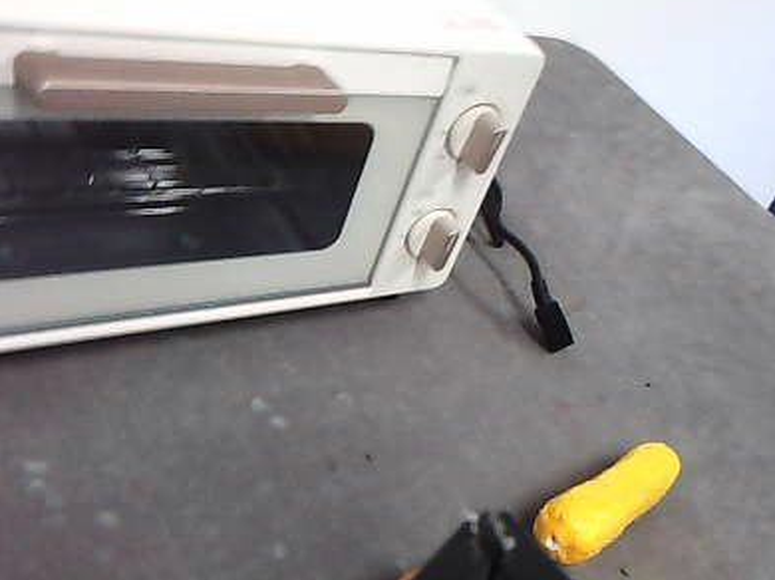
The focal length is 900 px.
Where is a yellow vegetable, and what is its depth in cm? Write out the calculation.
Location: (587, 517)
Edges: (595, 479), (626, 525)
Span in the image = √((626 - 595)² + (525 - 479)²) = 55 px
Actual span ≈ 3.1 cm
Depth = focal length · actual span / span in the image = 900 · 3.1 / 55 = 50.7 cm
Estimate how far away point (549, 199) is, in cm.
81.2
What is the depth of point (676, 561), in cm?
55.2
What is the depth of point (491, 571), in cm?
10.9
